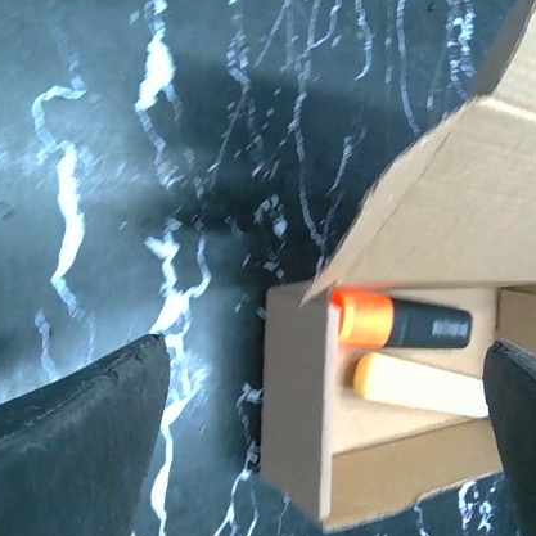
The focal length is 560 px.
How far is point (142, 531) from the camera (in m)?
0.238
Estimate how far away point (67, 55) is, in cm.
20.3
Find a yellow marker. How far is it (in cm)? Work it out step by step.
Pixel: (401, 382)
Edge pixels: (417, 408), (428, 365)
Size in the image = √((428 - 417)² + (408 - 365)²) = 44 px
Real size ≈ 2.4 cm
Depth = focal length × real size / size in the image = 560 × 2.4 / 44 = 30.5 cm
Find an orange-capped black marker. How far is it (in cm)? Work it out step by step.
Pixel: (382, 321)
Edge pixels: (398, 346), (403, 300)
Size in the image = √((403 - 398)² + (346 - 300)²) = 46 px
Real size ≈ 2.5 cm
Depth = focal length × real size / size in the image = 560 × 2.5 / 46 = 30.4 cm
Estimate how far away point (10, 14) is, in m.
0.191
